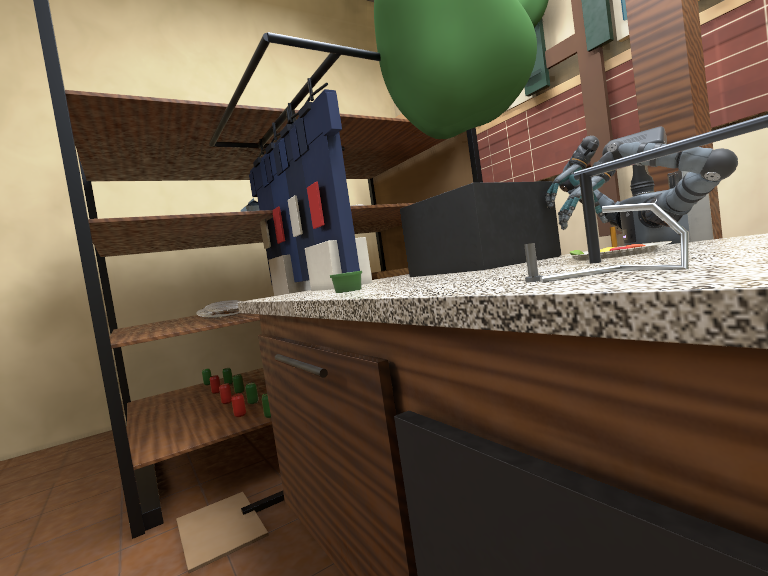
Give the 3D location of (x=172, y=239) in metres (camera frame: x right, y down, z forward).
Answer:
(-1.348, -0.309, 2.605)

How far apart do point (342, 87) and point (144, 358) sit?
3.508m

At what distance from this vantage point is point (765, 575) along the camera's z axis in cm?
35.7

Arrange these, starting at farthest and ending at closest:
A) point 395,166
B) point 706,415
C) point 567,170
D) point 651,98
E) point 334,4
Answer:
point 334,4
point 395,166
point 651,98
point 567,170
point 706,415

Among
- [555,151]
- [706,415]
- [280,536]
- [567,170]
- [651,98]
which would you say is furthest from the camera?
[555,151]

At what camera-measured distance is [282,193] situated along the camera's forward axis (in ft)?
6.974

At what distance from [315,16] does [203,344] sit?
3.725 meters

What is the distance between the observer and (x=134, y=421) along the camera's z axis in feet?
8.213

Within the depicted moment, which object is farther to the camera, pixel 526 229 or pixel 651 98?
pixel 651 98

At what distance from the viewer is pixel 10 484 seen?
2.578m

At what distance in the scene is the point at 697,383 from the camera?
1.415 feet

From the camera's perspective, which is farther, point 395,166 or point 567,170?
point 395,166

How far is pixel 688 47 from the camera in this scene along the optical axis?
2.028 m

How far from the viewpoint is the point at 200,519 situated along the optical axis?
182.9cm

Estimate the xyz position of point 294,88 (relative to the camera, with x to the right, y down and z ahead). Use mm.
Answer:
(-957, -2133, 4371)

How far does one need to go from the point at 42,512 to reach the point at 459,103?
9.352 feet

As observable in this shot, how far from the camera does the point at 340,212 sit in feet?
5.386

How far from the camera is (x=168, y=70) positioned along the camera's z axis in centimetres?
373.1

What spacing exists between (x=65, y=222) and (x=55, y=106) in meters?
2.018

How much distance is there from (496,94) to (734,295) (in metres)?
1.400

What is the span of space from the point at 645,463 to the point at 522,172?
346.6 cm

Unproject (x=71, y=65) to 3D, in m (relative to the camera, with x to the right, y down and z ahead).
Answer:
(-2.562, -1.824, 3.351)

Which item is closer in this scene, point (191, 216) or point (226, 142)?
point (191, 216)
